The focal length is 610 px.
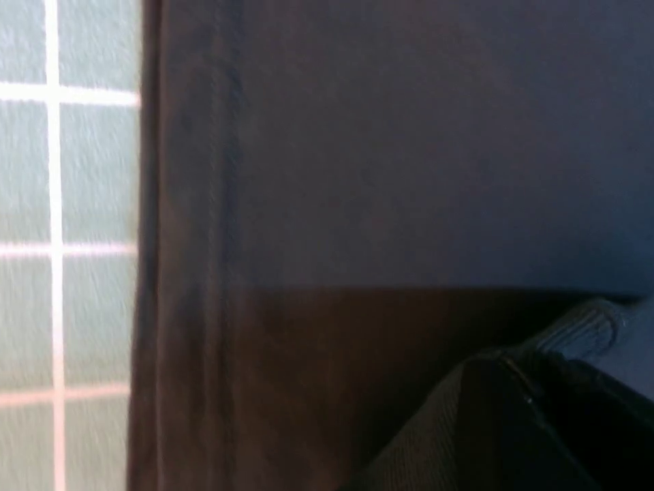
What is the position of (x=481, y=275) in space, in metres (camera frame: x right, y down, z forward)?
(0.051, 0.010, 0.206)

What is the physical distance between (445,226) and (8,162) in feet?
0.421

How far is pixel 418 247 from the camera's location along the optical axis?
196 mm

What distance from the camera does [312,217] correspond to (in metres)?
0.182

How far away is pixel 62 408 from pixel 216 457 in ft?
0.148

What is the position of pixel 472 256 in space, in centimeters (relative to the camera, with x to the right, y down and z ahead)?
(4.7, 0.3, 20.4)

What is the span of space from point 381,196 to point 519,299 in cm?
6.2

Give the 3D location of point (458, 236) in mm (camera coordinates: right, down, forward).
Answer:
(42, -3, 201)

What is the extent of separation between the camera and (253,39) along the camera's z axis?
168 mm

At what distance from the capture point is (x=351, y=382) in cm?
19.1

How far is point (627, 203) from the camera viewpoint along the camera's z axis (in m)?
0.223

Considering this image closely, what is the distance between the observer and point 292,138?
17.6 centimetres

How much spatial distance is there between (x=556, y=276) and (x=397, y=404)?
0.233 feet

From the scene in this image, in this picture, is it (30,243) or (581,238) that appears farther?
(581,238)

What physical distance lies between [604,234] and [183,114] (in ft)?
0.488

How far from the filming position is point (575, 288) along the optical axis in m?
0.219

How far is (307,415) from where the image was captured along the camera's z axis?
185 mm

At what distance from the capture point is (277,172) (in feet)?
0.577

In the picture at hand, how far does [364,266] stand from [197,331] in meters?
0.054
